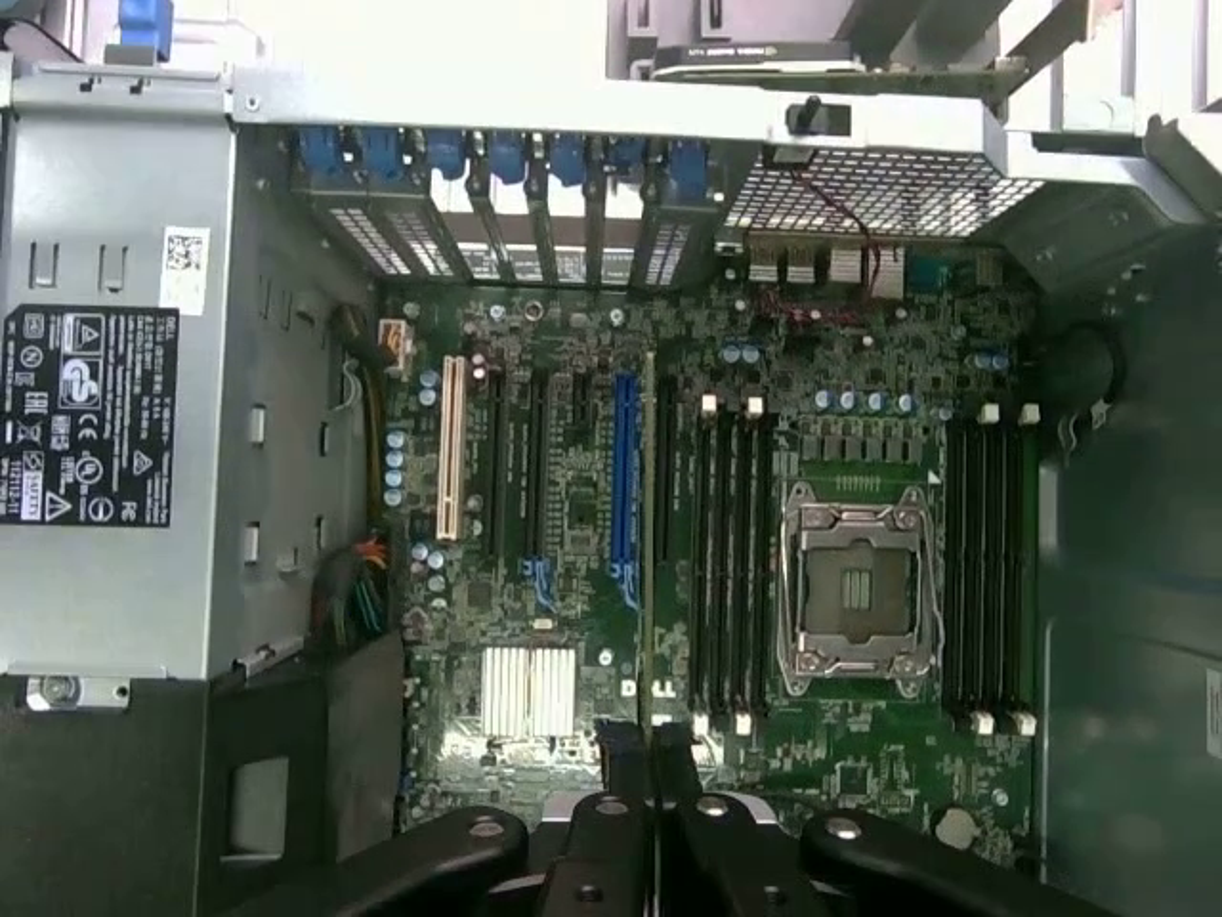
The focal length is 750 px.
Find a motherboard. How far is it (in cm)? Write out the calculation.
Position in the image: (787, 444)
Opposite edges: (392, 555), (1028, 555)
Apparent span = 1028 - 392 = 636 px
Real span ≈ 30.8 cm
Depth = focal length × real span / apparent span = 750 × 30.8 / 636 = 36.3 cm
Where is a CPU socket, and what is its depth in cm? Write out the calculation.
Position in the image: (860, 593)
Opposite edges: (859, 505), (859, 677)
Apparent span = 677 - 505 = 172 px
Real span ≈ 8.3 cm
Depth = focal length × real span / apparent span = 750 × 8.3 / 172 = 36.2 cm
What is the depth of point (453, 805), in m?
0.358
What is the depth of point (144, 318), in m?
0.219
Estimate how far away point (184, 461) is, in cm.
21.8
